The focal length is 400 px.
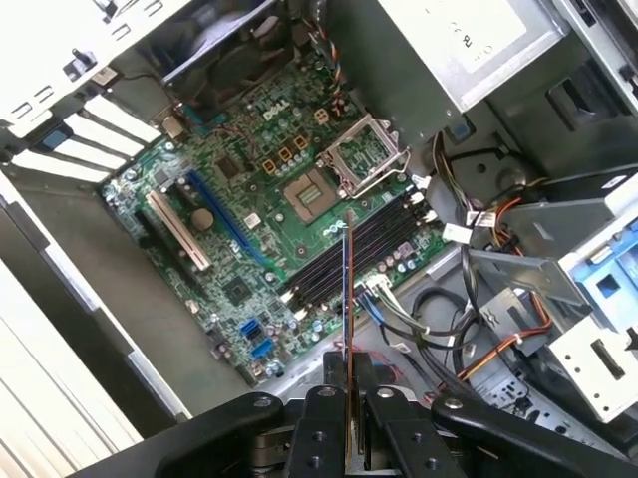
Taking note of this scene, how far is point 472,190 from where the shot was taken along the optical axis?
1.264 feet

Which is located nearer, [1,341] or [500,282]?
[500,282]

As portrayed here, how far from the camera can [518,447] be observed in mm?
89

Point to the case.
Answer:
[91,278]

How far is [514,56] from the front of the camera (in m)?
0.231

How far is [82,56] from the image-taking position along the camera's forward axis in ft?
0.688

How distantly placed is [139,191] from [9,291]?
0.556 ft

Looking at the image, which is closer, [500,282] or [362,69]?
[362,69]

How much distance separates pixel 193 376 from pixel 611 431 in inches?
11.72

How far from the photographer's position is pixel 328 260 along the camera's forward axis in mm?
369

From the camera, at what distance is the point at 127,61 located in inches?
8.92

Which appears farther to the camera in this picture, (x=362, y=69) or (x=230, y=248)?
(x=230, y=248)

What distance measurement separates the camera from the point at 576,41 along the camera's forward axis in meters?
0.232

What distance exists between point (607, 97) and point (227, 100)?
25.6cm

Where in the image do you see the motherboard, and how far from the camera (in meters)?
[249,199], 0.372 meters

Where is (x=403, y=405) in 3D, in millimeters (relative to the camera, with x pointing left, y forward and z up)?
(-23, 110, -46)

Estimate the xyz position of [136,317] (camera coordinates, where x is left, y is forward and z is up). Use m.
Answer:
(0.137, 0.293, -0.055)

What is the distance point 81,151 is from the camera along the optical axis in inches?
11.84

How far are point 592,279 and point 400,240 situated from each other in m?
0.169
